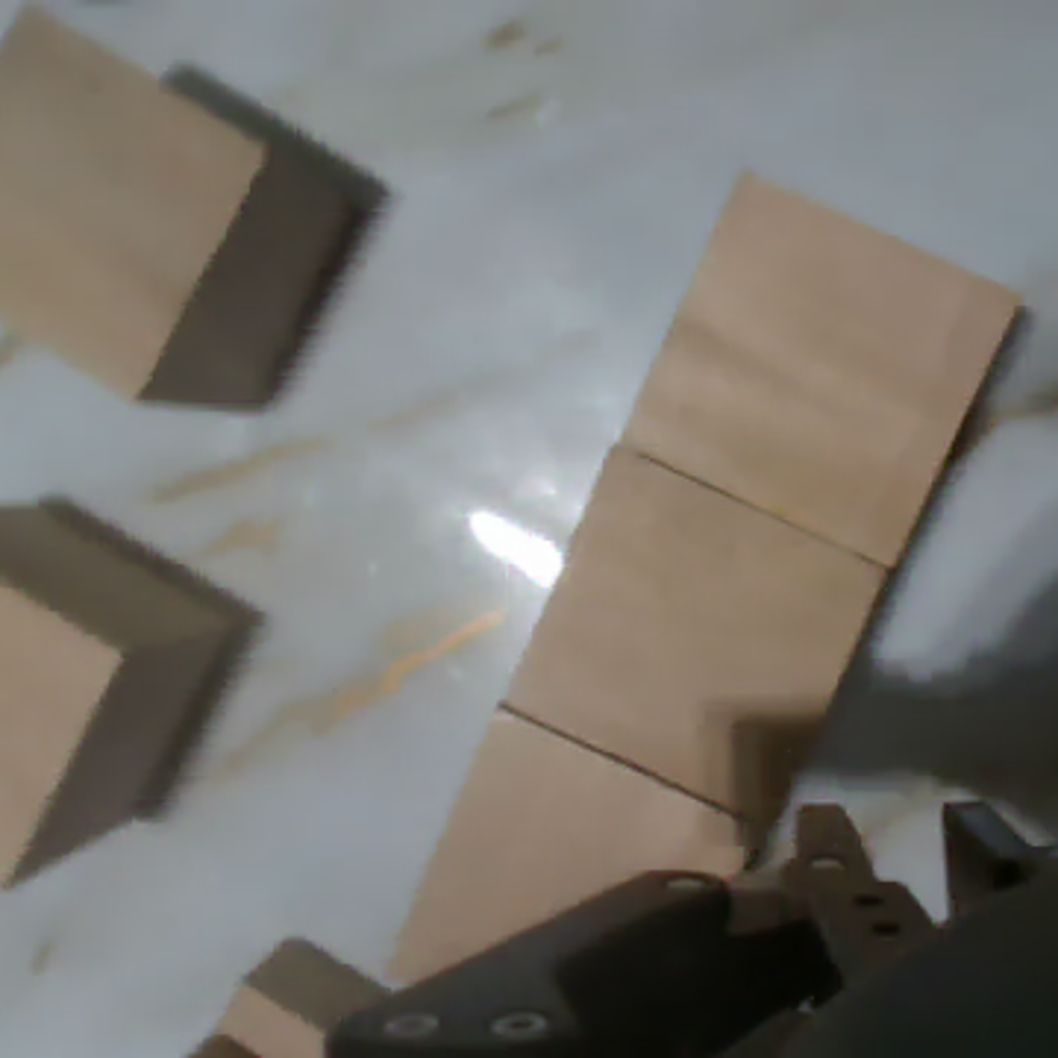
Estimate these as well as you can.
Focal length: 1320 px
A gripper closing on the block seen at x=836, y=333 needs an opening of about 0.059 m.
